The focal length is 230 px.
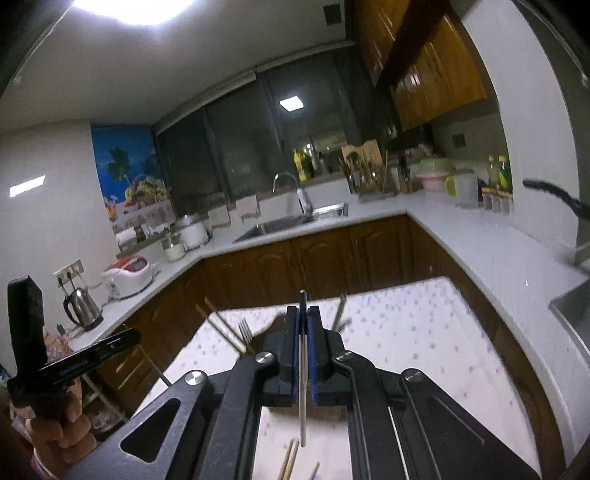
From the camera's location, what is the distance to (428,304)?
0.484 meters

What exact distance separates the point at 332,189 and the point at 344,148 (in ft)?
1.120

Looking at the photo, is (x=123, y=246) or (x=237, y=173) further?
(x=237, y=173)

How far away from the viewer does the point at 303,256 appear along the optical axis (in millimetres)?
1410

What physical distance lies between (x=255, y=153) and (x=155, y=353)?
1.802m

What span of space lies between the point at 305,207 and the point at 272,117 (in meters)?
0.925

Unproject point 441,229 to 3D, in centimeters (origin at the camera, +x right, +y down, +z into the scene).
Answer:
(53.4, -8.9, 73.7)

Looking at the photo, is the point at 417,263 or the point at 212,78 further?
the point at 212,78

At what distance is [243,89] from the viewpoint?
1.715 m

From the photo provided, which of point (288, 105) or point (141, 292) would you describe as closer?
point (141, 292)

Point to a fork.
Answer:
(245, 331)

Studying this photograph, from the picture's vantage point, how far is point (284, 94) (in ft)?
5.533

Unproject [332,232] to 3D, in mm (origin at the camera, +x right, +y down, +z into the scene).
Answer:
(190, -124, 1315)

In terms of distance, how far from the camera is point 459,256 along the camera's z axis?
533mm

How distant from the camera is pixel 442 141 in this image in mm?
1373

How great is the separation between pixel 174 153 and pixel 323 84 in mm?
1712

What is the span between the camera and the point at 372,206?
1.399 m

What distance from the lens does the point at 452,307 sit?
434 millimetres
